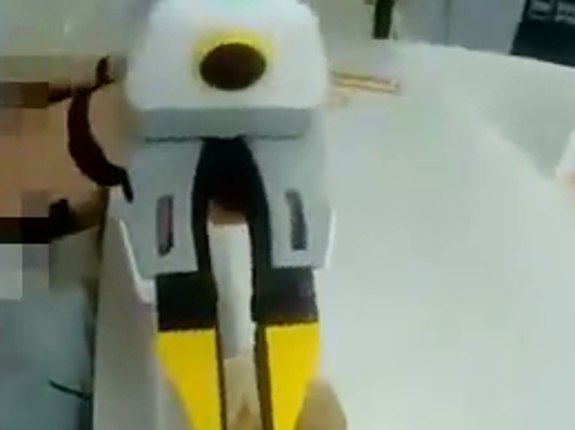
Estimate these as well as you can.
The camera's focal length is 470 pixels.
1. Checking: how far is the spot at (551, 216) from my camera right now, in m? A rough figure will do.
0.42 meters
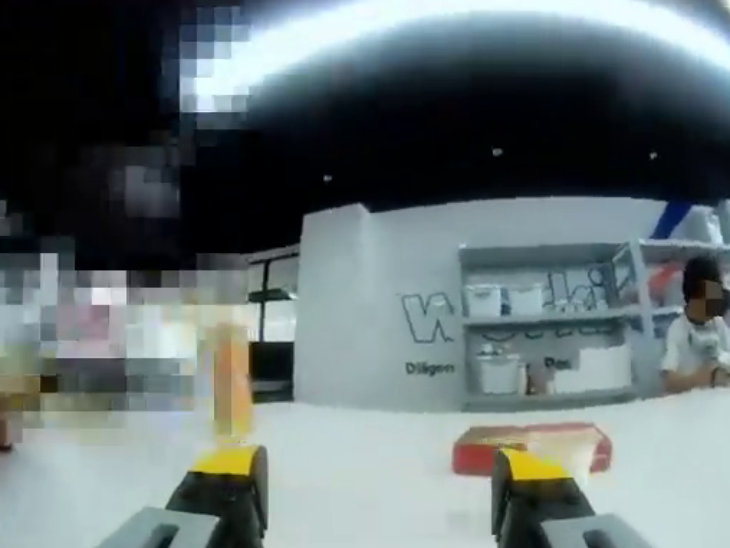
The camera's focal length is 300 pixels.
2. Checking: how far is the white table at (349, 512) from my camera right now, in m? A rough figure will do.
0.24 meters
